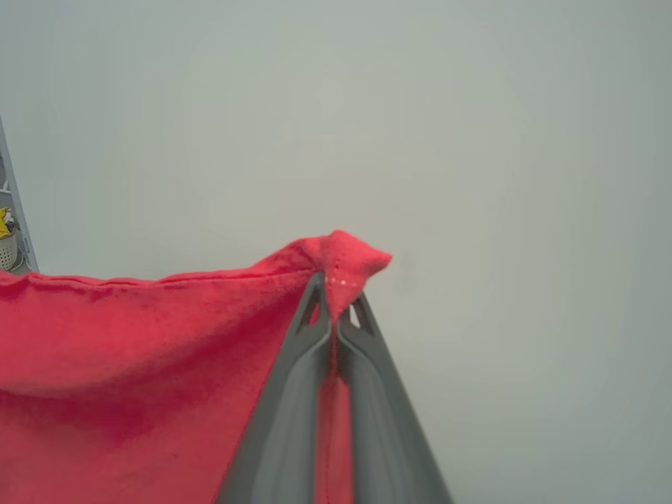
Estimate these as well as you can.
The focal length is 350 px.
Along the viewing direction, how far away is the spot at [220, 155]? roughly 44.0 centimetres
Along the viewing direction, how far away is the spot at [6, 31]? roughly 46.7 centimetres
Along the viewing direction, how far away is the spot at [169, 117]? roughly 44.4 centimetres
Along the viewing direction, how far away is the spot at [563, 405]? roughly 41.2 centimetres
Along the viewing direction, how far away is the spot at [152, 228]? roughly 52.4 centimetres
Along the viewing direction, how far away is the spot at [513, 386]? roughly 42.3 centimetres
